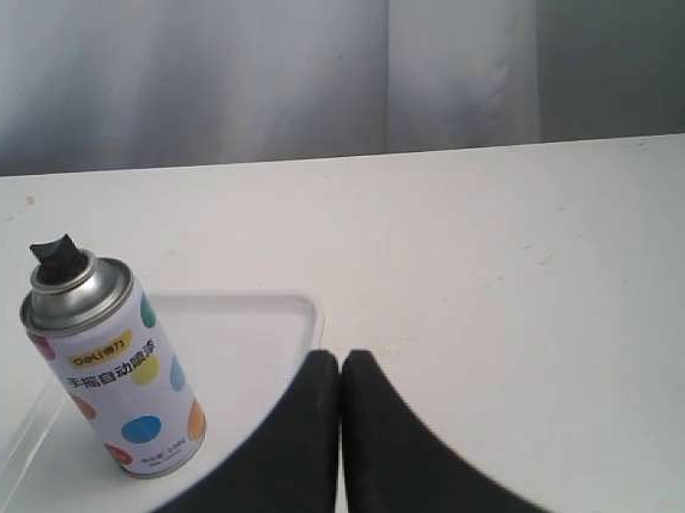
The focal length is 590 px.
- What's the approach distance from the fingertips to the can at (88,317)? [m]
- 0.168 meters.
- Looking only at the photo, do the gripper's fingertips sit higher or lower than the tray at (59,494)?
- Higher.
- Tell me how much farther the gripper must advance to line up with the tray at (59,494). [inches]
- 7.8 inches.
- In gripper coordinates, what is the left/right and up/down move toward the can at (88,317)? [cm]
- 12.1 centimeters left and 5.5 centimeters down.
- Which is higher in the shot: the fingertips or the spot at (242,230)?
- The spot at (242,230).
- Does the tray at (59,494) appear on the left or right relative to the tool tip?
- Left.
